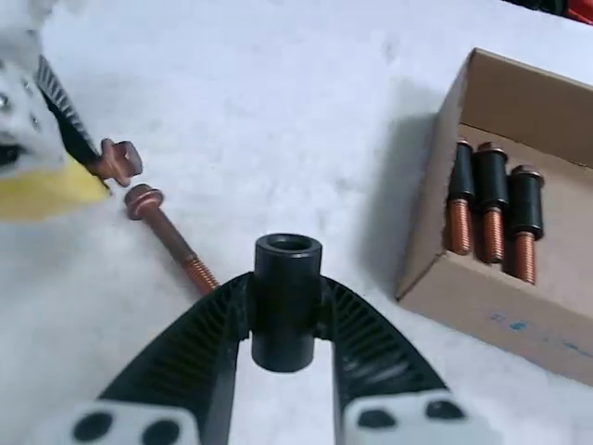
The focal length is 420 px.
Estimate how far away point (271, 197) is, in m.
0.227
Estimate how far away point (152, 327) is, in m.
0.183
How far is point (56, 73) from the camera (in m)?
0.256
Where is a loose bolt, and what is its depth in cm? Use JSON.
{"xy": [170, 234], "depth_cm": 19.9}
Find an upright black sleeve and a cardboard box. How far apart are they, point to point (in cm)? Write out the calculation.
Upright black sleeve: at (287, 278), depth ≈ 11.7 cm
Cardboard box: at (445, 278), depth ≈ 17.0 cm
Difference across the image ≈ 6.2 cm
Depth difference = 17.0 − 11.7 = 5.3 cm
Straight-line distance = √(difference across the image² + depth difference²) = √(6.2² + 5.3²) = 8.2 cm
